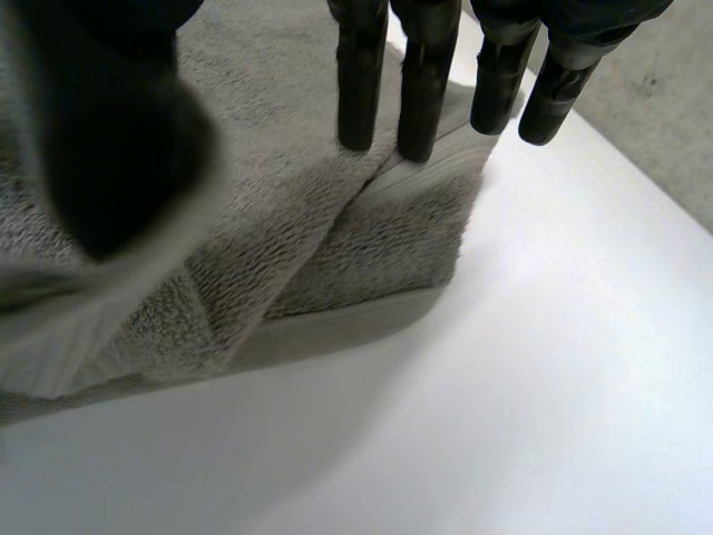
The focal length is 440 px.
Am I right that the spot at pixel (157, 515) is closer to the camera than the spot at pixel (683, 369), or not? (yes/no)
Yes

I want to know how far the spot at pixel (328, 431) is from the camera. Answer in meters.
Around 0.198 m

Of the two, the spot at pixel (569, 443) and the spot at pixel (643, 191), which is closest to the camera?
The spot at pixel (569, 443)

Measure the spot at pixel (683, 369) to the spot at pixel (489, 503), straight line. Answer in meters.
Around 0.217 m

